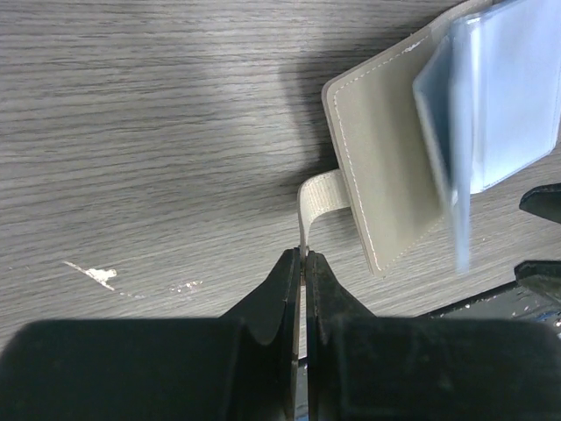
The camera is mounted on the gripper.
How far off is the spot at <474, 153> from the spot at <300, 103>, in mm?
98 mm.
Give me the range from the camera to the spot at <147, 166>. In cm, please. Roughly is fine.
15 cm.
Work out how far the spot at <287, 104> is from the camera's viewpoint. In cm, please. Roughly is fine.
15 cm.
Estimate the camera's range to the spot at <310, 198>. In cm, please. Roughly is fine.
17 cm.
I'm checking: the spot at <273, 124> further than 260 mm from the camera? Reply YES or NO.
NO.
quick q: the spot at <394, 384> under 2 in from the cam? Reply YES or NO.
YES.
